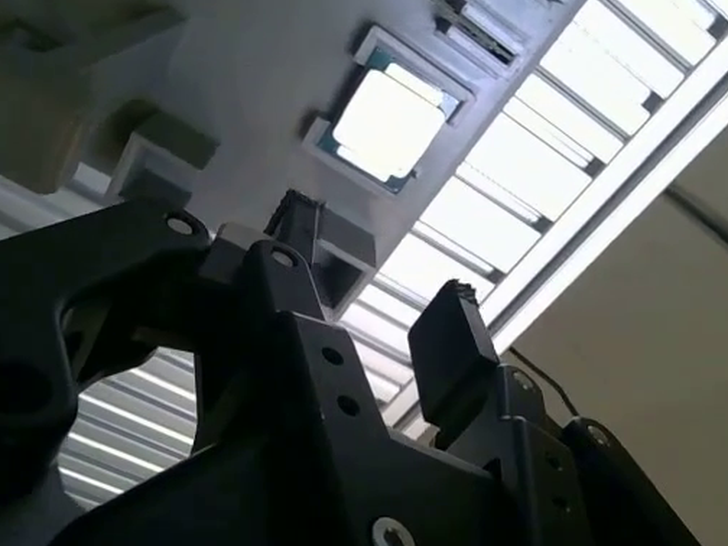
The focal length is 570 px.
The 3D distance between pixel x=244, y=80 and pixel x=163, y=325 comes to 19.5 cm.
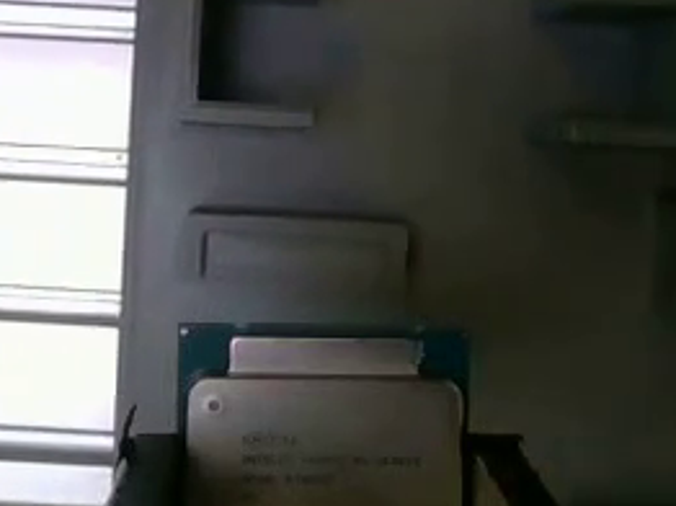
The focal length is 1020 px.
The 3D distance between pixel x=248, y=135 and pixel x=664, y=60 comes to 10.8 cm.
